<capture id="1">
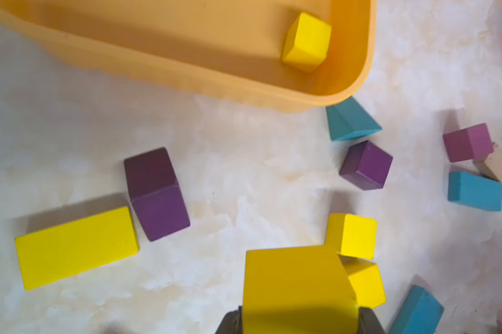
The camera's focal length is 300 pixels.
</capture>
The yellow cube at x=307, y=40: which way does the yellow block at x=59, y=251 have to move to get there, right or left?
Right

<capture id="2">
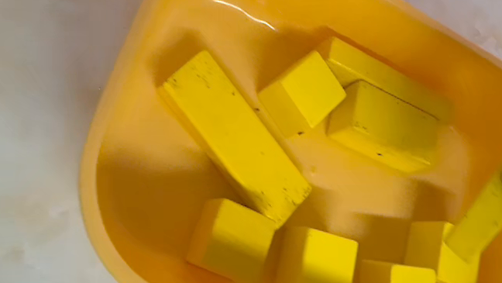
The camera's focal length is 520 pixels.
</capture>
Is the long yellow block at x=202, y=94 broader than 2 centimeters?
Yes

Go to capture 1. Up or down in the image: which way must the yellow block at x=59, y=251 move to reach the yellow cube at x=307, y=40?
Up

